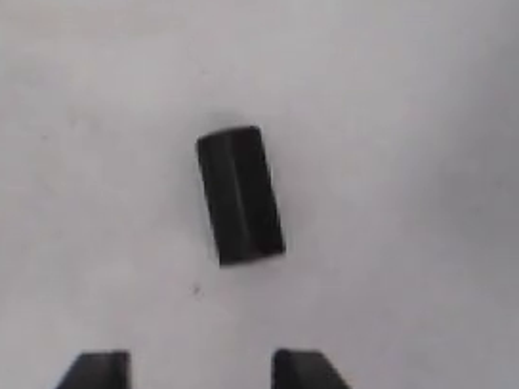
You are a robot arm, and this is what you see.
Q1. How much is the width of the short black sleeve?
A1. 17 mm

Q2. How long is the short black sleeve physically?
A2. 33 mm

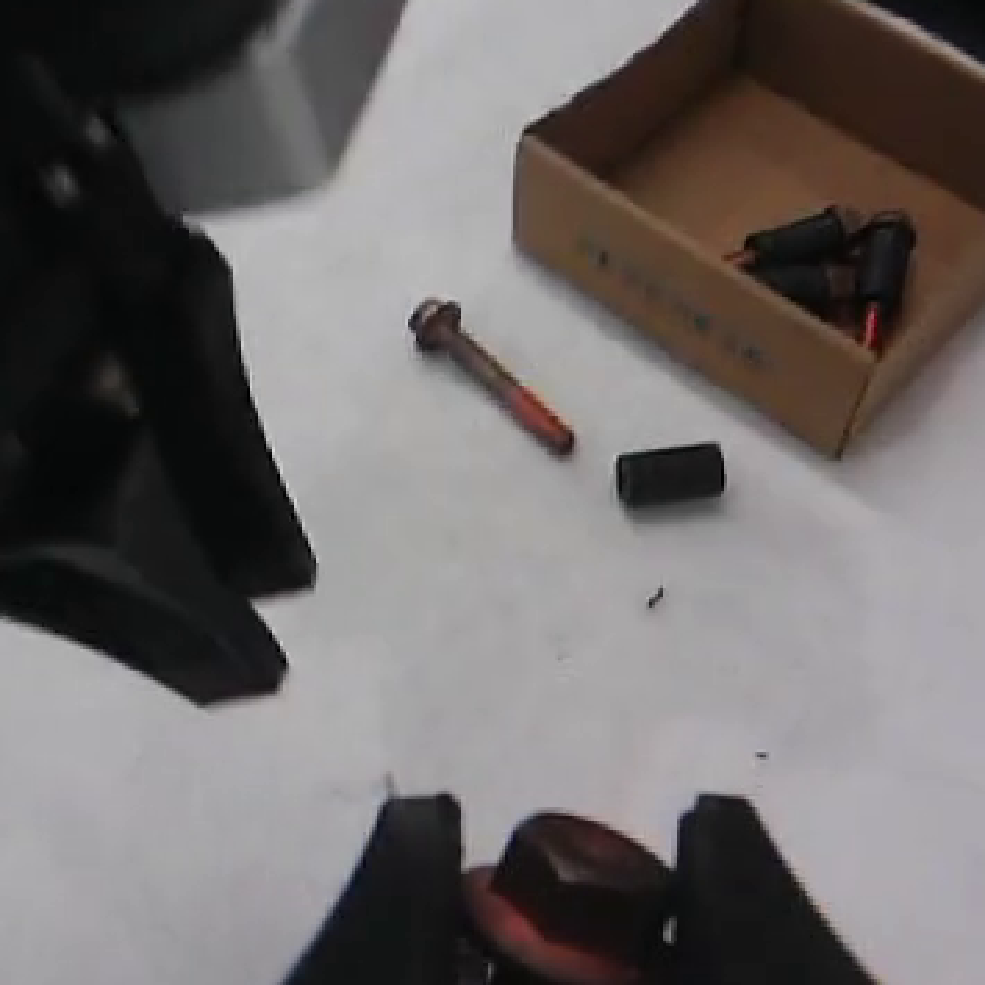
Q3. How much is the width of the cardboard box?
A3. 162 mm

